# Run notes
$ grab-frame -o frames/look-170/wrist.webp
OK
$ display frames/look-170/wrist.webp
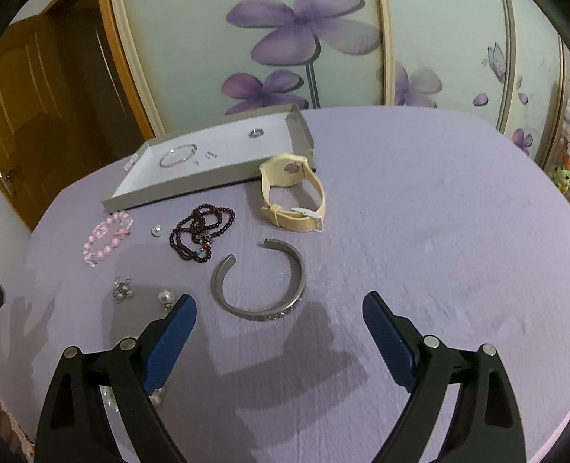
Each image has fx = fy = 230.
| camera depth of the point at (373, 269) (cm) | 16 |
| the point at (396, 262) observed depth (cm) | 16 |
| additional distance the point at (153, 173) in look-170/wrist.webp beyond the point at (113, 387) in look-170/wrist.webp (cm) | 27 |
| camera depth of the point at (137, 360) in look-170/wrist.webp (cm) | 6 |
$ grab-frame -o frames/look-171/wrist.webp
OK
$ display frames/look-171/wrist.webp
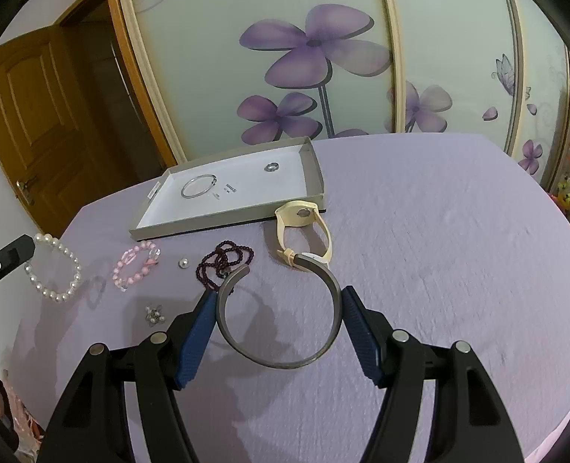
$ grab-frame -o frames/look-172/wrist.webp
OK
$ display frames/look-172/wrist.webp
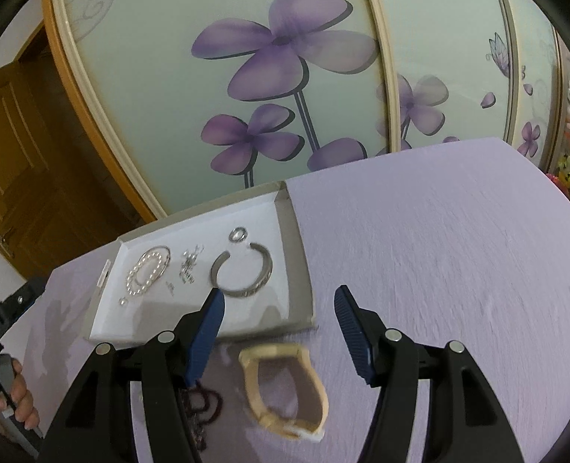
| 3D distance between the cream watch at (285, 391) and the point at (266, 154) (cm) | 61 |
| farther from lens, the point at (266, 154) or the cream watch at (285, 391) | point at (266, 154) |
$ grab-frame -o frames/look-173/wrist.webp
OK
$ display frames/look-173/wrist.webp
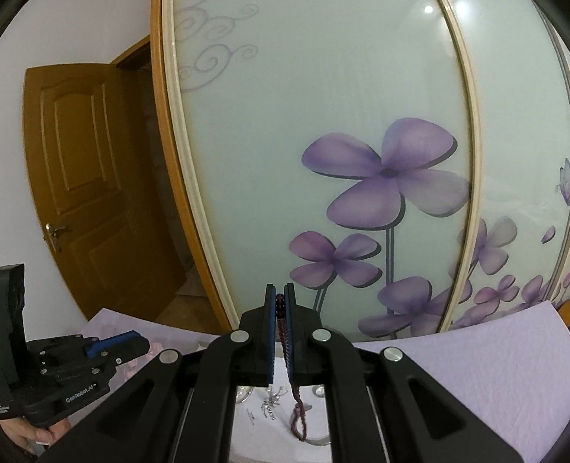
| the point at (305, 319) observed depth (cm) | 9 |
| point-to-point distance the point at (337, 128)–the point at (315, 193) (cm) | 18 |
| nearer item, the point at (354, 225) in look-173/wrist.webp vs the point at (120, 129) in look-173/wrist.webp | point at (354, 225) in look-173/wrist.webp |
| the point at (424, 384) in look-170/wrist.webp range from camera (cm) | 5 |
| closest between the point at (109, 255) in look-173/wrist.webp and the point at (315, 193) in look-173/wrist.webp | point at (315, 193) in look-173/wrist.webp |
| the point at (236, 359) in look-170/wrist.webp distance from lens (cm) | 13 |
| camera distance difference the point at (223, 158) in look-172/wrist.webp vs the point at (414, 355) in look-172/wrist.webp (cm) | 57 |
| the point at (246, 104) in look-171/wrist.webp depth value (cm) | 66 |
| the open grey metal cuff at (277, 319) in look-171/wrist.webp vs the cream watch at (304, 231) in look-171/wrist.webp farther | cream watch |
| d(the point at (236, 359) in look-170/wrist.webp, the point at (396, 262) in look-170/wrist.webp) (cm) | 13 |
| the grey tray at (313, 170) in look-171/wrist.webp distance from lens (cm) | 34 |
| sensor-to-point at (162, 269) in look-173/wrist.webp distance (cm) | 171 |
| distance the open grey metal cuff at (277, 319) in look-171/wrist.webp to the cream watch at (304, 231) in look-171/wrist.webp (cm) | 11 |
